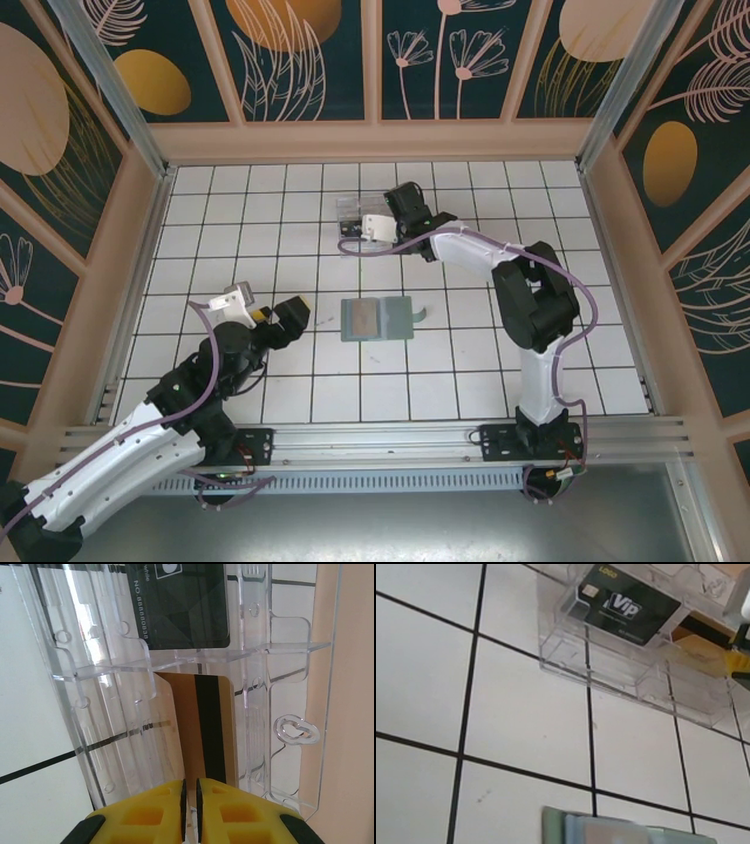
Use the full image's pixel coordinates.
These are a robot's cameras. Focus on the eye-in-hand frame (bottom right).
A gripper closing on the black card @ <627, 610> needs an opening of about 5.3cm.
The image puts the black card @ <627, 610> at a depth of 39.8cm.
